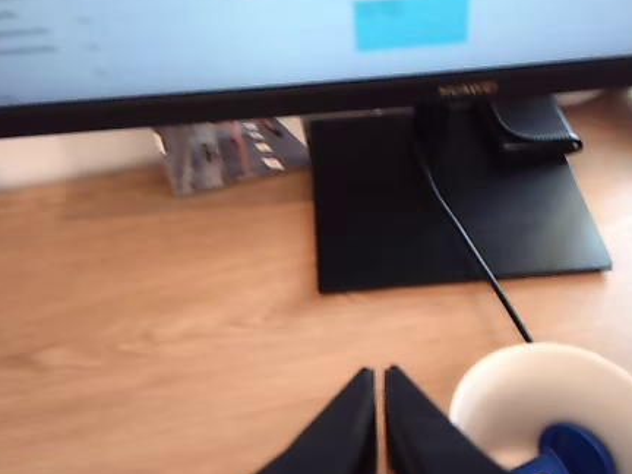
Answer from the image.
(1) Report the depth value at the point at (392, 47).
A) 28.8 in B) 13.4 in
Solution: B
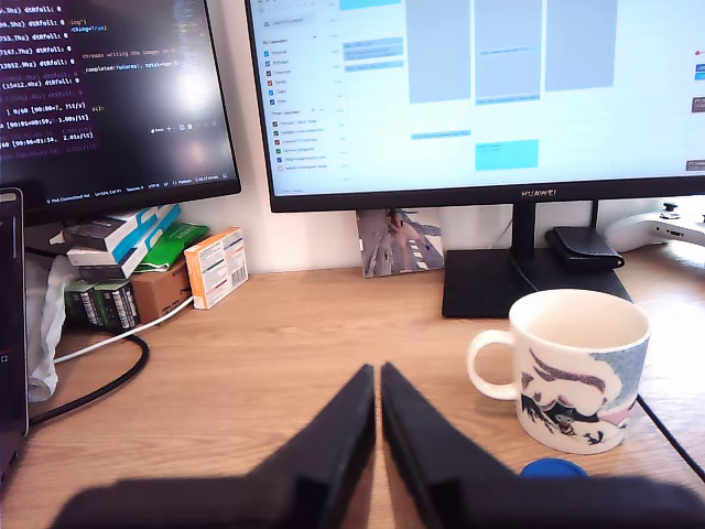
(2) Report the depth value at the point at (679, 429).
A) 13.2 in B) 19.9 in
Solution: A
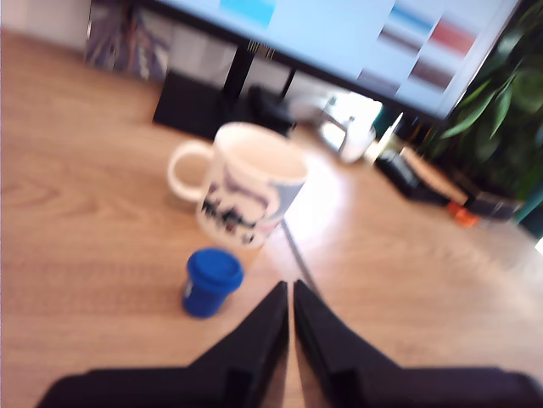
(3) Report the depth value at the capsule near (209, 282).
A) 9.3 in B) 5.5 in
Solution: A
